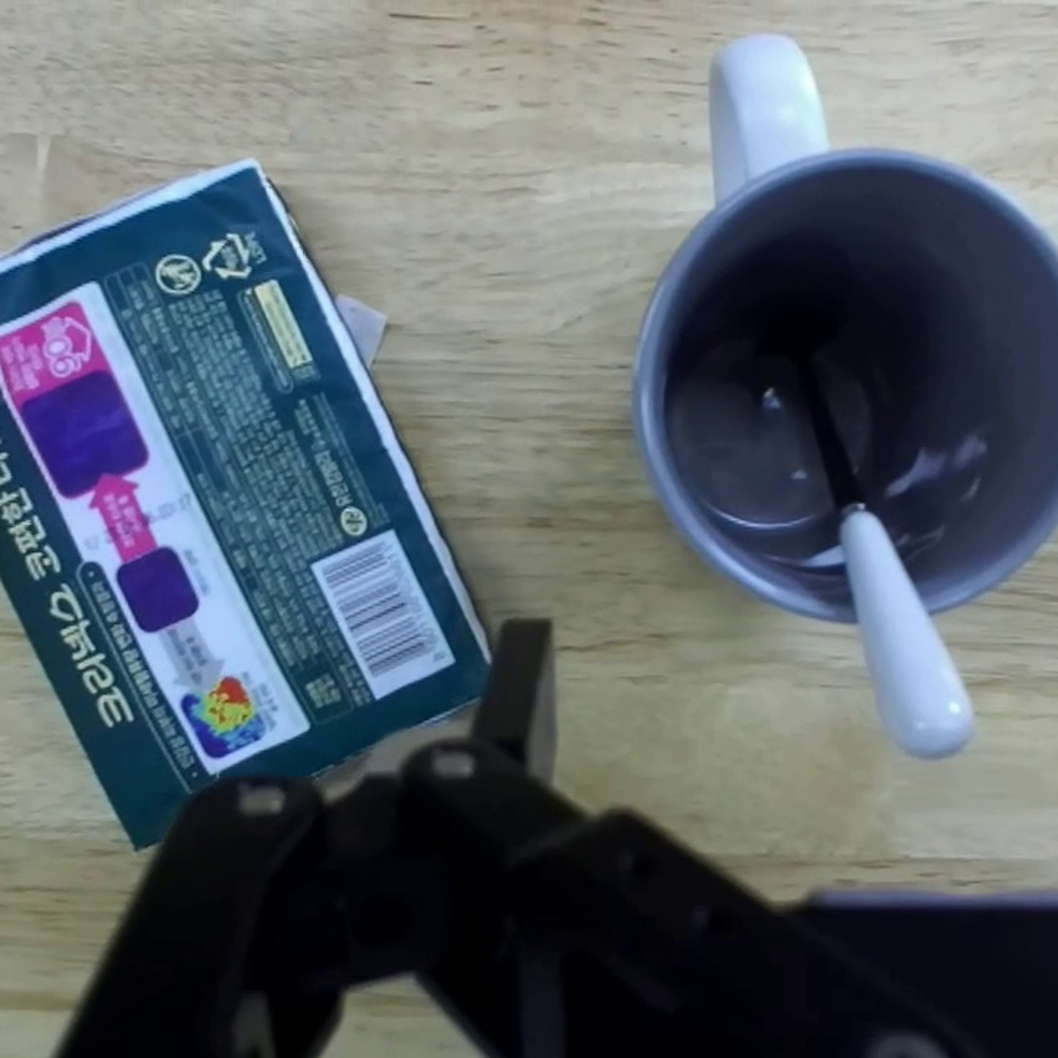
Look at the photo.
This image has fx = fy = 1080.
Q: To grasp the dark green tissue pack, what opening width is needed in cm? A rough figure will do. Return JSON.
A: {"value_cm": 11}
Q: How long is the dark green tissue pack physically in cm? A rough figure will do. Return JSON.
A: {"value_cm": 16}
